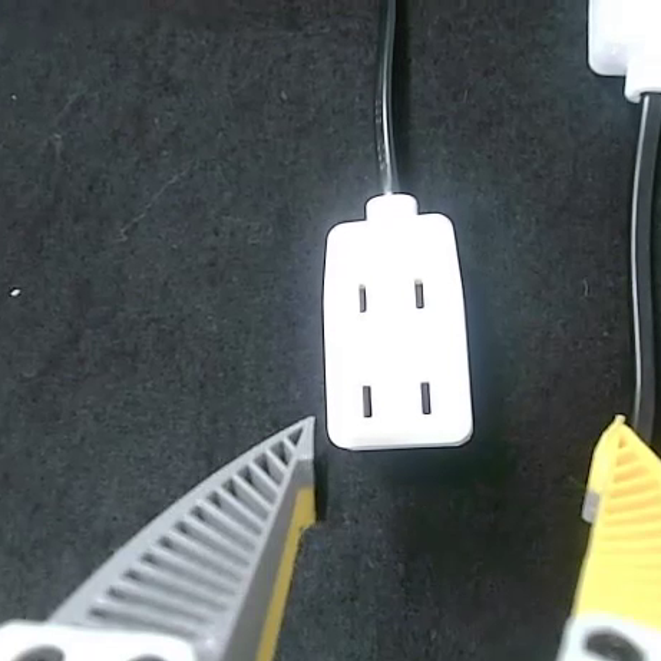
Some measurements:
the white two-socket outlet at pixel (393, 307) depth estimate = 133 mm.
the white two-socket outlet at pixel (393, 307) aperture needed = 29 mm.
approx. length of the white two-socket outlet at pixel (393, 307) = 56 mm.
